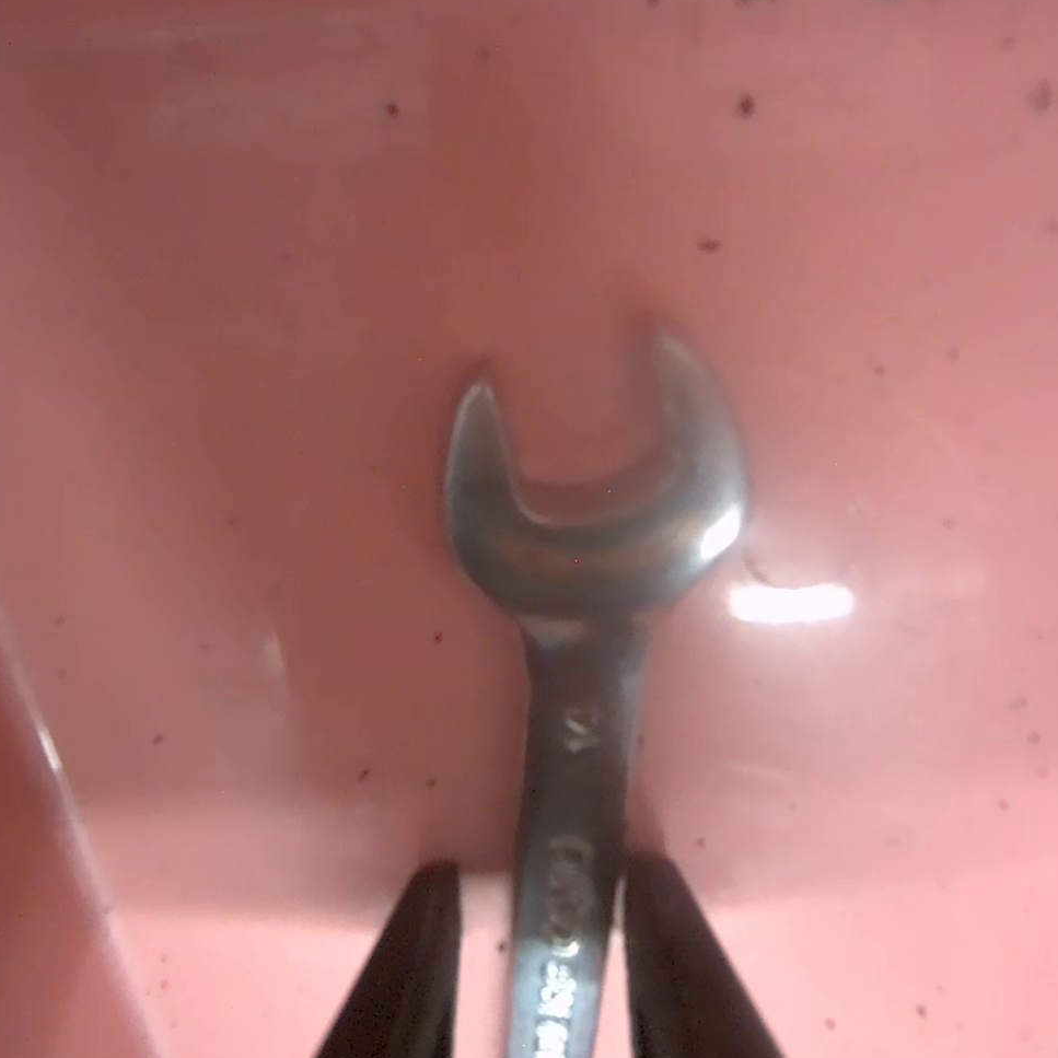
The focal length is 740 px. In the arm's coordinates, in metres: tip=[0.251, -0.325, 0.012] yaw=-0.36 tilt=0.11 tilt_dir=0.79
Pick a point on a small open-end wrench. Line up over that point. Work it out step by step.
Small open-end wrench: pixel (577, 555)
Going straight down, the gripper lands at: (555, 871)
Gap right in the picture ≈ 0.002 m
Gap up in the picture ≈ 0.047 m
Picture right, in the arm's axes = (cos(yaw), sin(yaw)) = (cos(-0.36), sin(-0.36)) = (0.936, -0.352)
Picture up, in the arm's axes = (-sin(yaw), cos(yaw)) = (0.352, 0.936)
Move = gap right × picture right + gap up × picture up = 0.002 × (0.936, -0.352) + 0.047 × (0.352, 0.936) = (0.018, 0.043) m
New position = tip + move = (0.251, -0.325) + (0.018, 0.043) = (0.269, -0.282) m
Distance to move = √(0.018² + 0.043²) = 0.047 m
Lined up already (within 0.02 m)? 0.047 ≥ 0.02, so no
